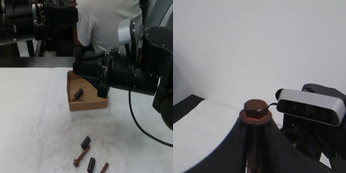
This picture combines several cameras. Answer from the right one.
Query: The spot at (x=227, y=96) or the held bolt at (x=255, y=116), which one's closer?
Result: held bolt at (x=255, y=116)
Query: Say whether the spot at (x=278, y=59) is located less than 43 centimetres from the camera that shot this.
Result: no
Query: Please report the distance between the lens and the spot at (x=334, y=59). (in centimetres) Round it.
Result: 62
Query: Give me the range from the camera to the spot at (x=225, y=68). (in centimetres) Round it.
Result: 74
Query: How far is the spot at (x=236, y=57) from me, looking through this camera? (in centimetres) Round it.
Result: 70
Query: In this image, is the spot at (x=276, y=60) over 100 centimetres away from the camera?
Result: no
